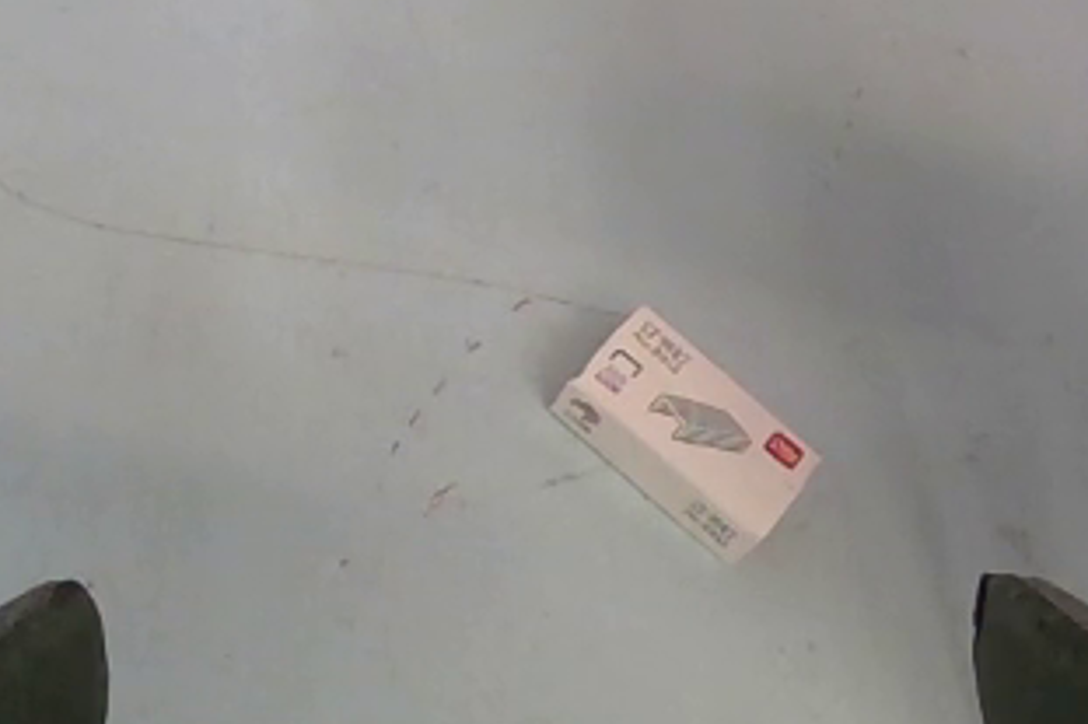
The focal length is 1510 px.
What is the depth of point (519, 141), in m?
0.385
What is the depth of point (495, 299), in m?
0.354
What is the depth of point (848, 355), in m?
0.389
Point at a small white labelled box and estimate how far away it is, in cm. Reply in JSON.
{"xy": [652, 400], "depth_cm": 33.1}
